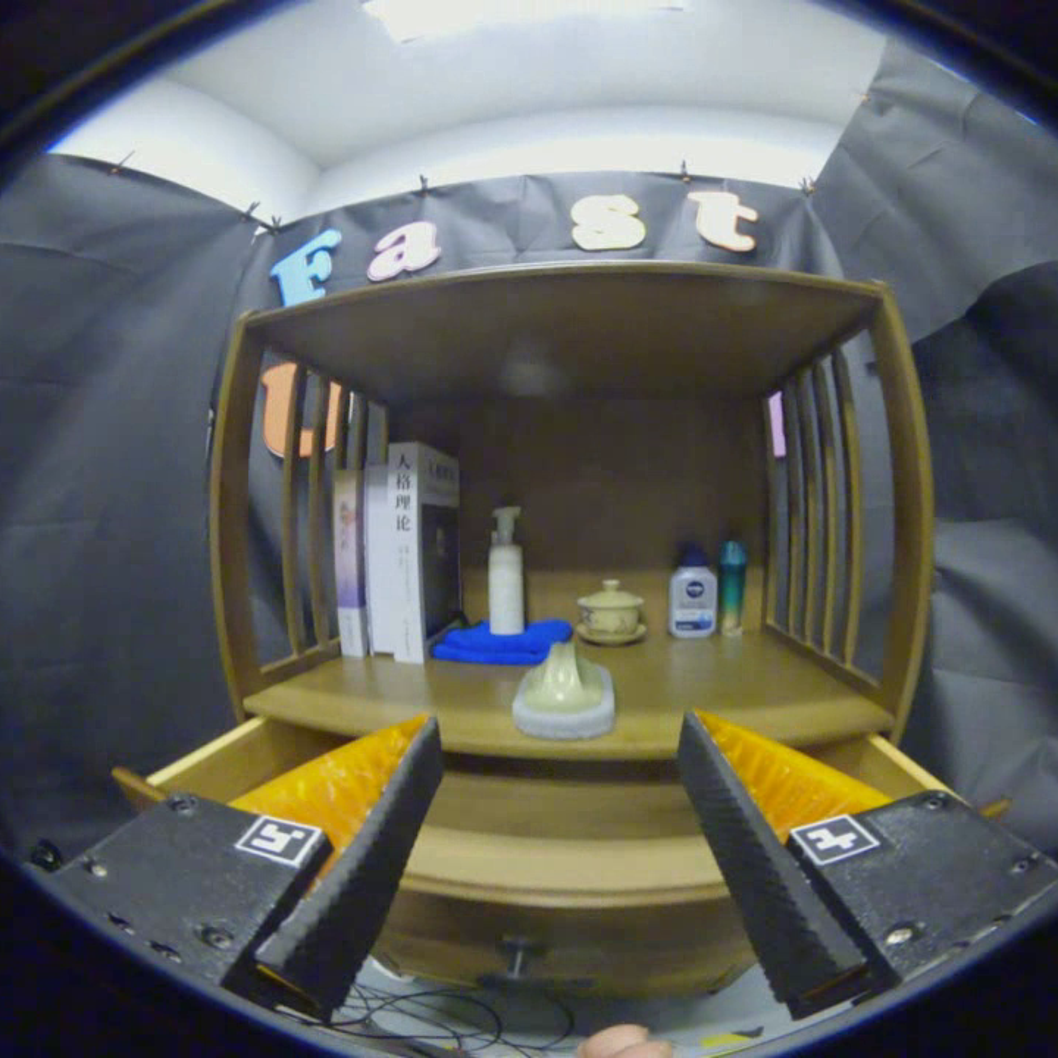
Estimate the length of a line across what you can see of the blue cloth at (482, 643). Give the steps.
Real size ~ 14.9 cm
Edge pixels: (432, 645), (566, 640)
Size in pixels = sqrt((566 - 432)**2 + (645 - 640)**2) = 134 px
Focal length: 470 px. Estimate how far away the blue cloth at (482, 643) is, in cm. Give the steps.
Depth = focal length * real size / size in pixels = 470 * 14.9 / 134 = 52.3 cm
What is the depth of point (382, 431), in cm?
61.4
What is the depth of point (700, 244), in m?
0.964
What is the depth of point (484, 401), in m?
0.613
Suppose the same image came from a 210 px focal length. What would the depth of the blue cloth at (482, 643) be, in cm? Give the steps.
Depth = focal length * real size / size in pixels = 210 * 14.9 / 134 = 23.4 cm
